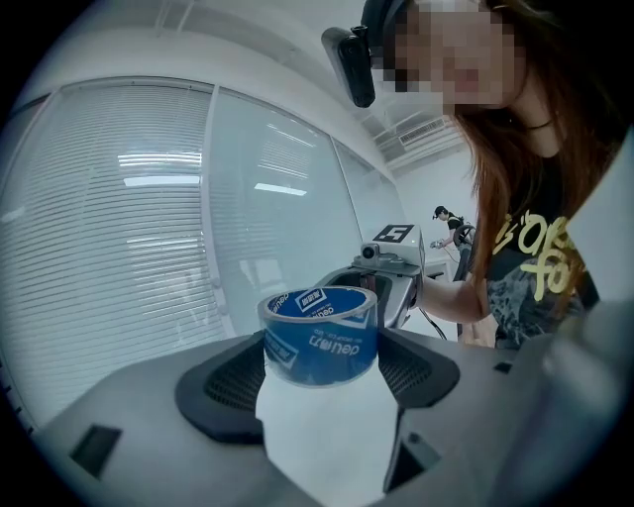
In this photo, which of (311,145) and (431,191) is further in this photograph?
(431,191)

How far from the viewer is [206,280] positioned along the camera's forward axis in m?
0.46

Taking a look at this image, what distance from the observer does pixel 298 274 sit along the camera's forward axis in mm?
748

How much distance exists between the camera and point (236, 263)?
1.791ft

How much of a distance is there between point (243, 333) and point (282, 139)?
3.683 ft

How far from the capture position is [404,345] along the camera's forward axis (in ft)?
0.21

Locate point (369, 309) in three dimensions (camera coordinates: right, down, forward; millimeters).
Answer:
(27, 29, 74)

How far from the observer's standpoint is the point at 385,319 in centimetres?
10.9

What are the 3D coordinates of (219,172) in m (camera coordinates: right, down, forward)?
(-0.440, -0.362, 0.539)

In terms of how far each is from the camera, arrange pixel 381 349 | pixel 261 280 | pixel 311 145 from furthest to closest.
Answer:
1. pixel 311 145
2. pixel 261 280
3. pixel 381 349

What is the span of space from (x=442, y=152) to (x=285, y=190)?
10.494 feet

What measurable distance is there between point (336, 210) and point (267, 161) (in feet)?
1.86

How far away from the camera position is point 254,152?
672 mm

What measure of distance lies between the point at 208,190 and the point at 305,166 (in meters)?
0.66

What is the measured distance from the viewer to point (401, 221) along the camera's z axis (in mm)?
2313

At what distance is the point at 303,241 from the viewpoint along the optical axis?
81.0cm

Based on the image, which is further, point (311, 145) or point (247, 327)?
point (311, 145)
